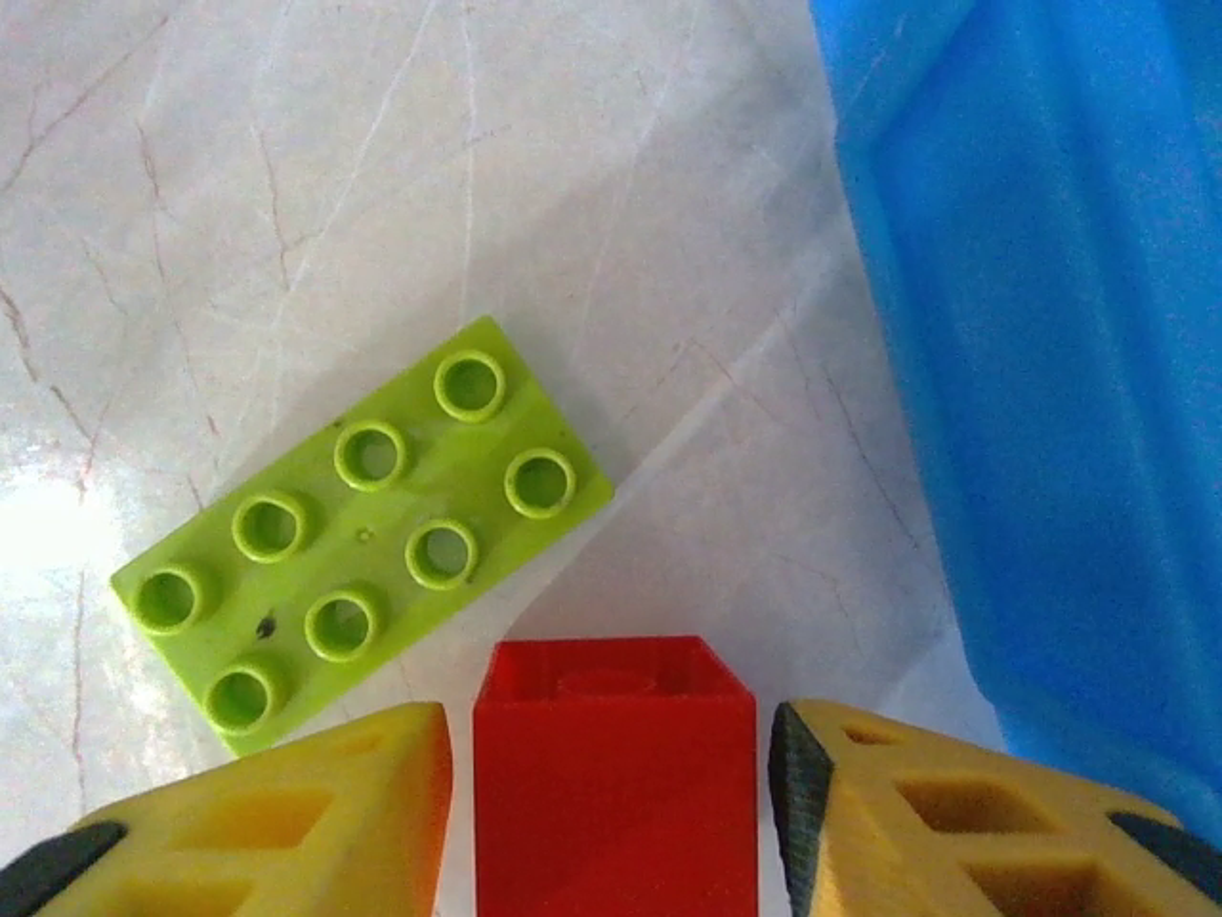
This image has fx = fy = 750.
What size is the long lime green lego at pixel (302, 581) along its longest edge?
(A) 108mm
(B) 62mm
B

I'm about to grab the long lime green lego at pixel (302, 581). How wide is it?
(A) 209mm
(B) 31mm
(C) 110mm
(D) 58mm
B

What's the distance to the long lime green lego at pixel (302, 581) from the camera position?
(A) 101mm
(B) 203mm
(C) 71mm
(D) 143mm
A

